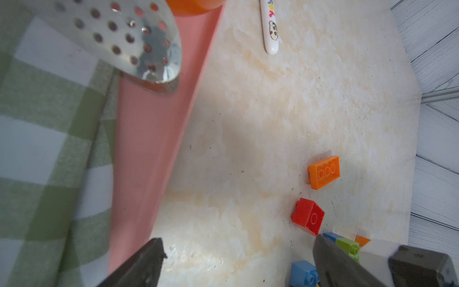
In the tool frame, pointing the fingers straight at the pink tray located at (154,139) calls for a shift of 5.8 centimeters to the left and 4.3 centimeters up.
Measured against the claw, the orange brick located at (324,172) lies right.
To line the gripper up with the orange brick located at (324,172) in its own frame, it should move 12.5 centimeters to the right and 3.7 centimeters down.
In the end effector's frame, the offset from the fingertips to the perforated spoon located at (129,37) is 4.1 centimeters to the left, 9.7 centimeters up and 1.2 centimeters forward.
